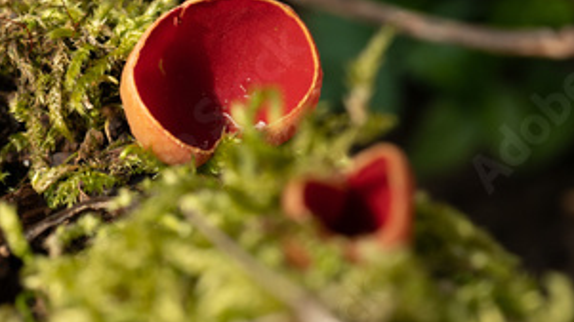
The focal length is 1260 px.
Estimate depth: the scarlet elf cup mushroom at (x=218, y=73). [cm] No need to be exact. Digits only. 22
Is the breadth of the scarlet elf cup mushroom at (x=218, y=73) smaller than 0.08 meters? Yes.
